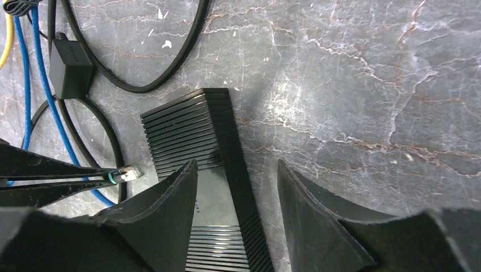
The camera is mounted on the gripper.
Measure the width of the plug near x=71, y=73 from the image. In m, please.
0.045
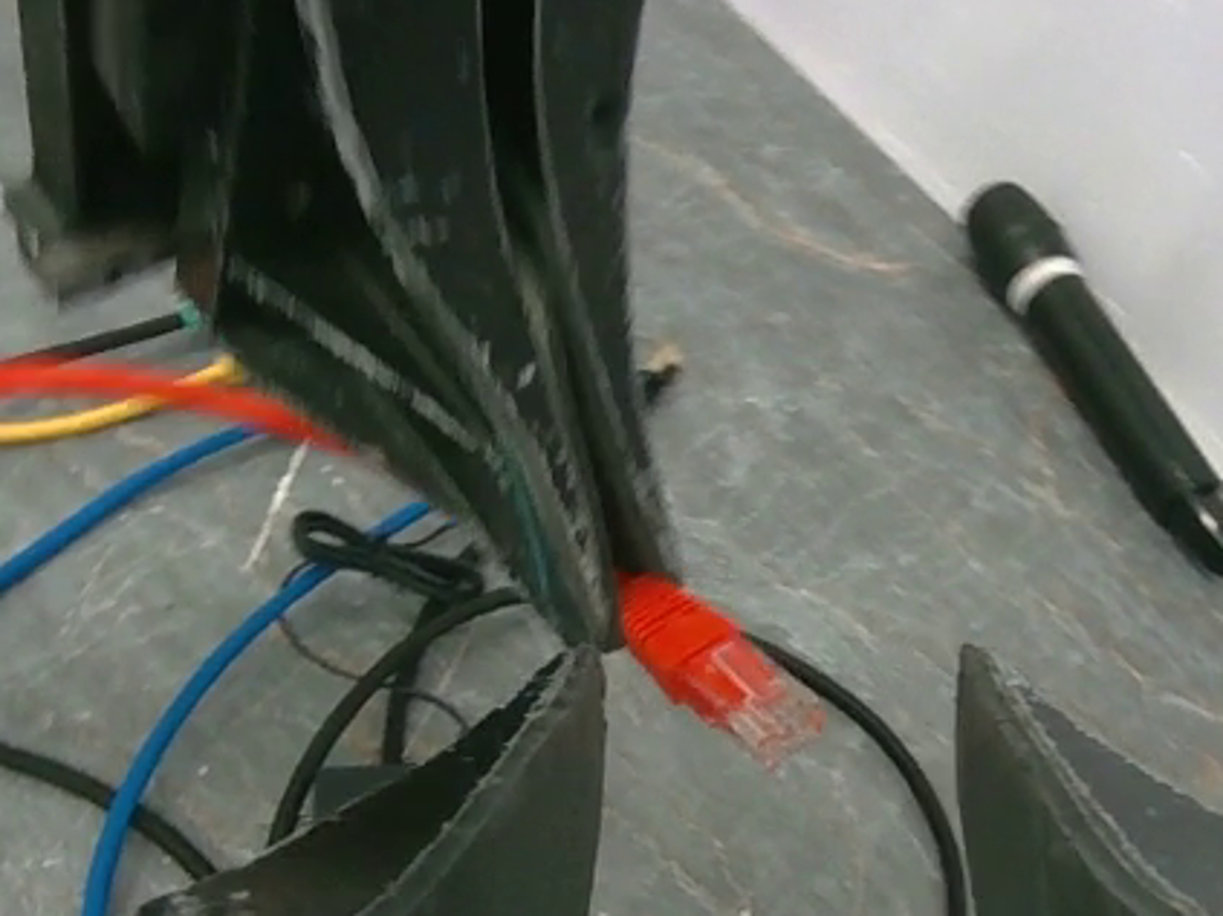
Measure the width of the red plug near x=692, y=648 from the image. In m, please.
0.014
